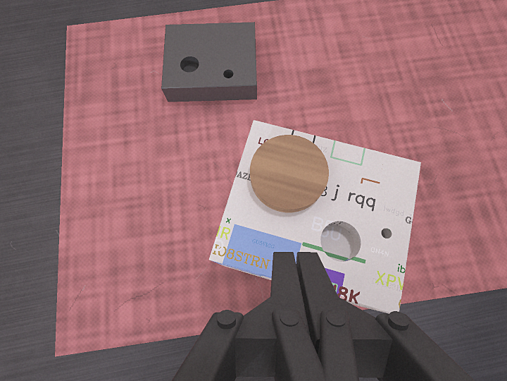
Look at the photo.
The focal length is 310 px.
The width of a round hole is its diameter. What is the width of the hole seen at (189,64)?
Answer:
1.4 cm.
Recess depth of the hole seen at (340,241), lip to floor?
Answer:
1.0 cm.
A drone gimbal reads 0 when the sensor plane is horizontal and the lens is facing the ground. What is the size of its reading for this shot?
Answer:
16°.
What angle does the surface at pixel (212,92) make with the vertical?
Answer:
0°.
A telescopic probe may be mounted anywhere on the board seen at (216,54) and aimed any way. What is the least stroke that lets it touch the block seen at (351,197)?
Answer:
5.7 cm.
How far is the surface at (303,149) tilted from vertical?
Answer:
90°.
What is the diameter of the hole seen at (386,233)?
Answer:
0.5 cm.
